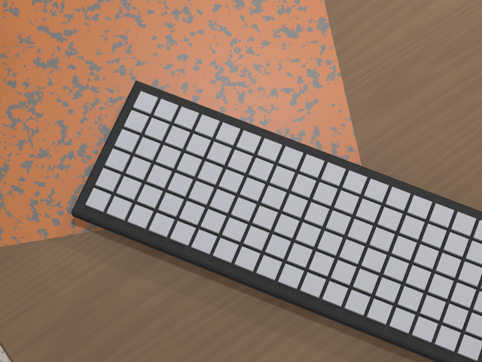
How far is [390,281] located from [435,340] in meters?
0.06

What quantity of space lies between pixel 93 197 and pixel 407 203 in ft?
0.85

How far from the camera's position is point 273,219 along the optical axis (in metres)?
0.97

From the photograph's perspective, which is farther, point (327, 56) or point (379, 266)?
point (327, 56)

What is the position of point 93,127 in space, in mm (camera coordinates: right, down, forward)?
(-127, -46, 1018)

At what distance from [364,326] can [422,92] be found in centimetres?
21.9

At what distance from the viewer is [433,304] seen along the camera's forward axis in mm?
944

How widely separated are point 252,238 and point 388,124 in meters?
0.16

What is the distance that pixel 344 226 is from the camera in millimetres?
968

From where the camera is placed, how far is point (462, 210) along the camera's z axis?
3.199ft

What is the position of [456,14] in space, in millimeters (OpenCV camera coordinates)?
(191, -148, 1055)

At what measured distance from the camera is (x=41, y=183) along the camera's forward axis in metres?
1.00

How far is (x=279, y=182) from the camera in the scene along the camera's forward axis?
982 millimetres

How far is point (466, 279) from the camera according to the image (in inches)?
37.45

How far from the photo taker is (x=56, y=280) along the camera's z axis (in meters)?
0.97

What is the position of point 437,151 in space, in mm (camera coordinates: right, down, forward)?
(168, -25, 1009)

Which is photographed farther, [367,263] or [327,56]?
[327,56]

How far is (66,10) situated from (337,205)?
30.3 cm

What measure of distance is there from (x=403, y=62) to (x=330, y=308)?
0.24 m

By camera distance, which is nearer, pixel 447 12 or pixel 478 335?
pixel 478 335

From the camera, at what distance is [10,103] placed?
1027 mm
